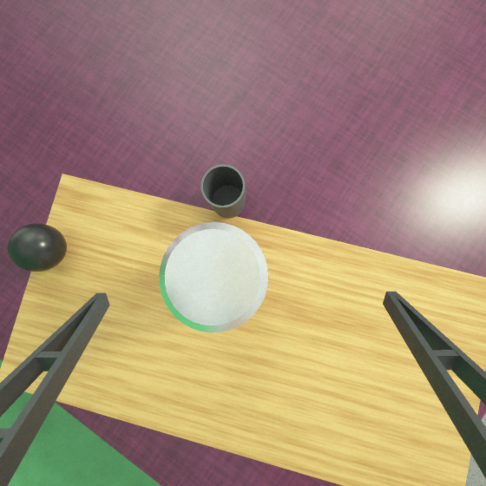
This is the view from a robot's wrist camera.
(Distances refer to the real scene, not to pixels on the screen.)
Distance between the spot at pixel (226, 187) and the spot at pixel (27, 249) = 7 in
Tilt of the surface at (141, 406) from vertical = 90 deg
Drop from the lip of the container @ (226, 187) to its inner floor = 2 in
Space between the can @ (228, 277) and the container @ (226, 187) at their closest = 1 in
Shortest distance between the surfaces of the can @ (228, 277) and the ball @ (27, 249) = 5 in
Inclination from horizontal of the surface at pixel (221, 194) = 0 deg
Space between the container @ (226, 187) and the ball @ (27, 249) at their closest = 5 in
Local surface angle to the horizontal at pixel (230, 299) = 0 deg
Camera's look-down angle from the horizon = 84 deg
